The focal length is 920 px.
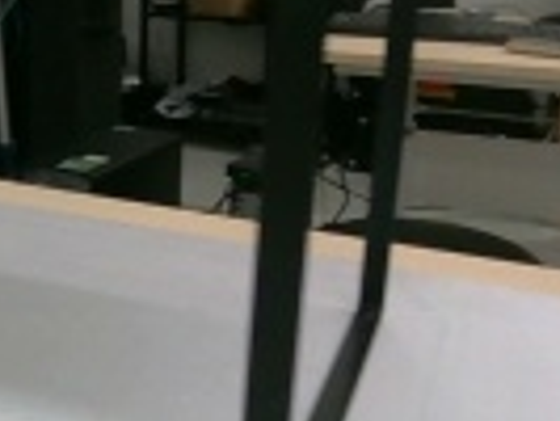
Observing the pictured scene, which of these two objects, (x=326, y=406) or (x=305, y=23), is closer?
(x=305, y=23)

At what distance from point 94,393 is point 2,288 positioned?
0.105m

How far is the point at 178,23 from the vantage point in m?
3.472

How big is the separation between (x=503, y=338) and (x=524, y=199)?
143.1 centimetres

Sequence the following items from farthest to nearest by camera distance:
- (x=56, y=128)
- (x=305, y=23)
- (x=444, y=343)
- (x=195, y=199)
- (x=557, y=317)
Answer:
(x=195, y=199), (x=56, y=128), (x=557, y=317), (x=444, y=343), (x=305, y=23)

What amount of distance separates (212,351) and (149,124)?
302.8cm

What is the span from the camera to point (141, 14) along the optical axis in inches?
131.77

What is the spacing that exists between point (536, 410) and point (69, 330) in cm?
18.5

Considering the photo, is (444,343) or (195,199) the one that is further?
(195,199)

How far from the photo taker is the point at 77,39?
2496 mm

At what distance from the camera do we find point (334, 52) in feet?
4.581

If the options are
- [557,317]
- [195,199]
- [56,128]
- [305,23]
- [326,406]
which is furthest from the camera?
[195,199]

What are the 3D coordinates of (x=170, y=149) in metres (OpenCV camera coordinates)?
(-0.244, -0.134, 1.994)

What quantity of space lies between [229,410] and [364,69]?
1.094m

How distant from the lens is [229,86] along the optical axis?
337.9cm

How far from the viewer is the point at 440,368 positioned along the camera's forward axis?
0.383 metres

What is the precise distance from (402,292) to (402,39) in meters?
0.129

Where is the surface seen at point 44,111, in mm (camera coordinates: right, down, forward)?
(-683, -287, 2573)

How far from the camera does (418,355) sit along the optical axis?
0.392 meters

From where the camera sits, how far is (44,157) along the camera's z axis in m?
2.616

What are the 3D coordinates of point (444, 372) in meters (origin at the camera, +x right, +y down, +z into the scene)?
(0.063, 0.064, 0.381)

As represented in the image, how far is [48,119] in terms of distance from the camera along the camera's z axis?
2577 mm

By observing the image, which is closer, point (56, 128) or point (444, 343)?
point (444, 343)
